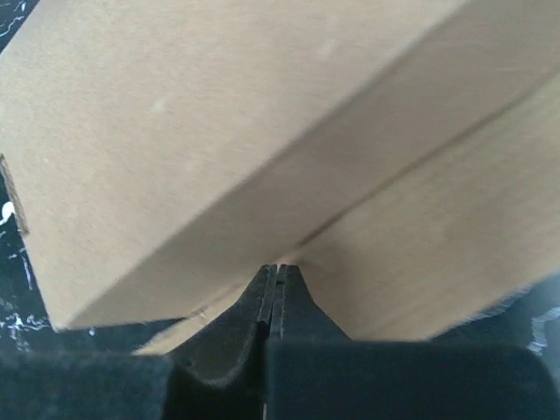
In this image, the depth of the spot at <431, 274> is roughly 14.4 cm.
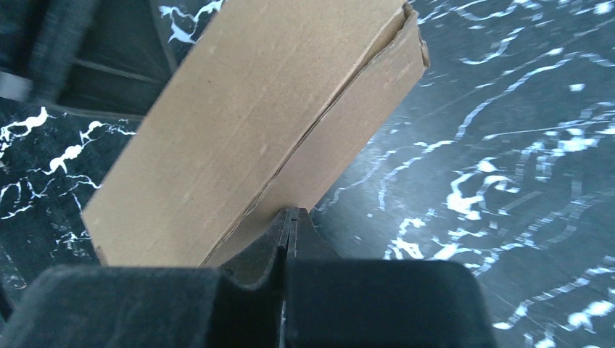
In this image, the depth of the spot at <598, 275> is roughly 21.3 cm.
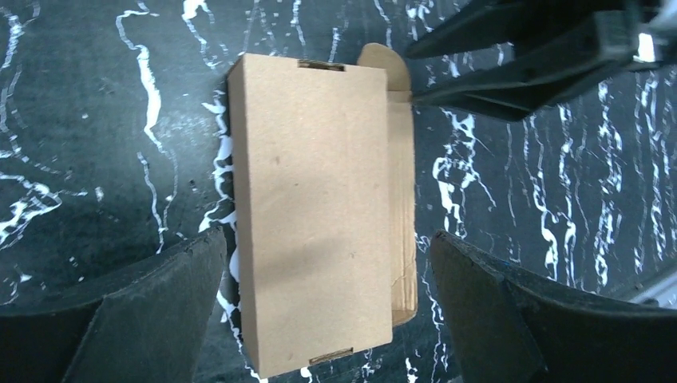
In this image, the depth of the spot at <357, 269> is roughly 21.7 cm.
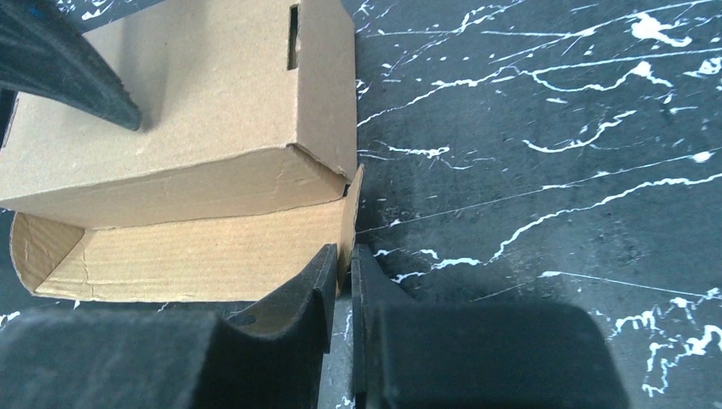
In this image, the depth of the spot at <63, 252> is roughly 20.9 cm.
